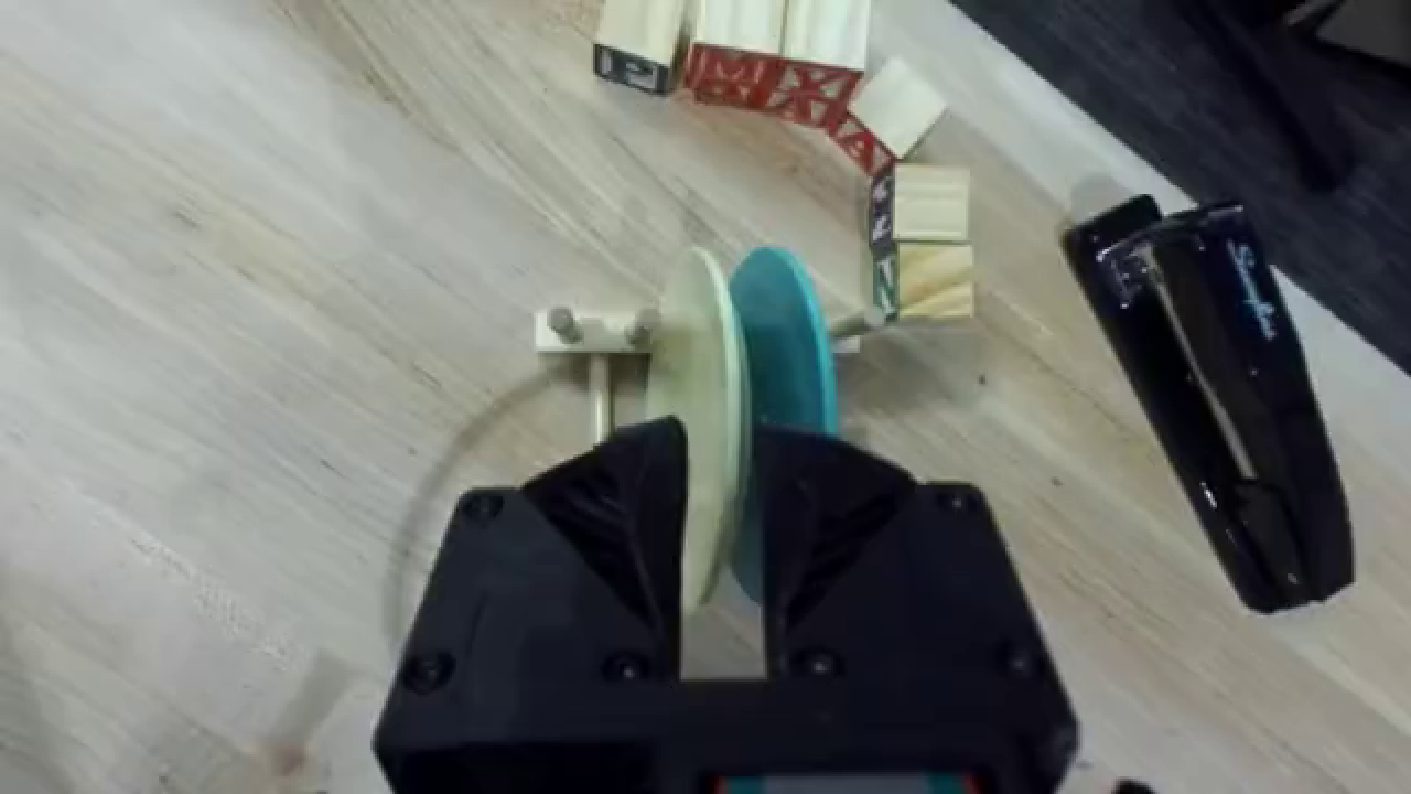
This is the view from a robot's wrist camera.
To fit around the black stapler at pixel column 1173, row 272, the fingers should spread 2.5 inches.
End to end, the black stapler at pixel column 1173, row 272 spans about 6.9 inches.
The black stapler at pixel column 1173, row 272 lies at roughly 12.0 inches from the camera.
